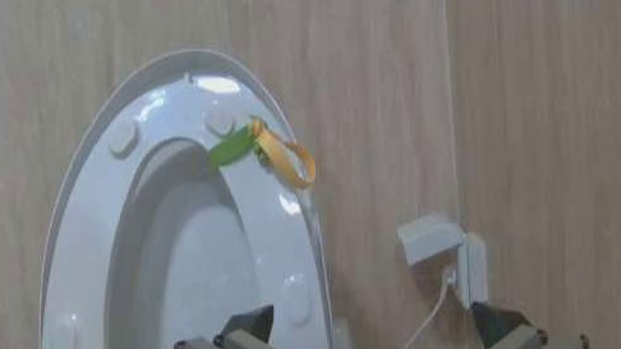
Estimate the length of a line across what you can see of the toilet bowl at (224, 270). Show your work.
Physical size ~ 38.0 cm
Edges: (44, 270), (323, 270)
Apparent size = 323 - 44 = 279 px
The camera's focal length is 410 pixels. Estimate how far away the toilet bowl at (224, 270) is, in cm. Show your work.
Depth = focal length * physical size / apparent size = 410 * 38.0 / 279 = 55.8 cm
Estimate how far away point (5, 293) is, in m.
0.861
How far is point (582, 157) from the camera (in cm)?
46.5
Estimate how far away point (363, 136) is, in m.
0.904
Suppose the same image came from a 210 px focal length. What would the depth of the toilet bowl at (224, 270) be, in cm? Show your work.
Depth = focal length * physical size / apparent size = 210 * 38.0 / 279 = 28.6 cm
